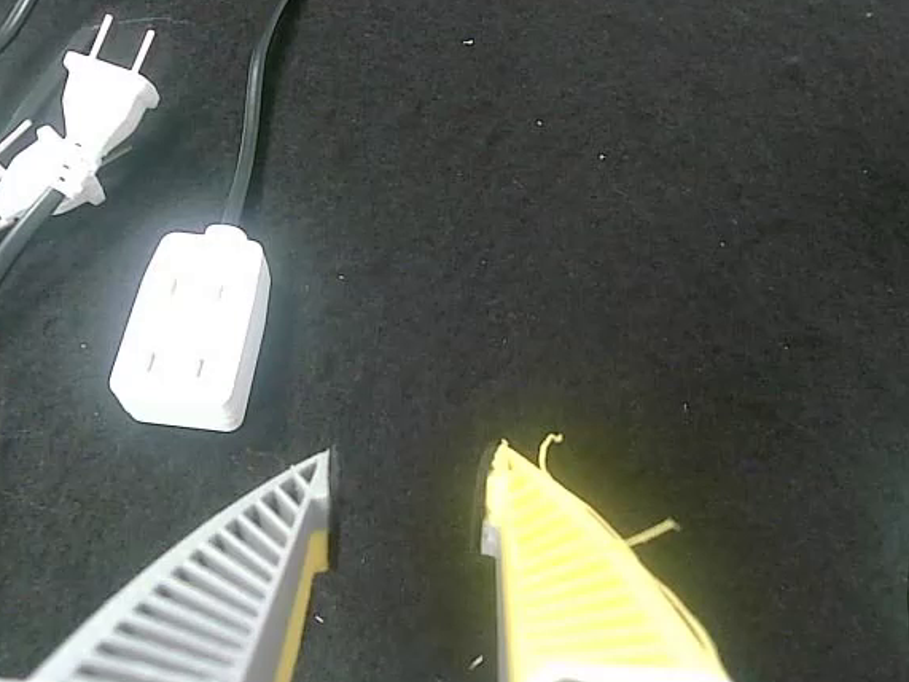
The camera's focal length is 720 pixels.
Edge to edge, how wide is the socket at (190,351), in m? 0.033 meters
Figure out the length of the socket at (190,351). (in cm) 5.6 centimeters
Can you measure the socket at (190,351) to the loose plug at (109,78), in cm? 8.1 centimeters
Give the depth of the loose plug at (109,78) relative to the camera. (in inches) 7.7 inches
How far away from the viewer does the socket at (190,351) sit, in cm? 17.5 centimeters
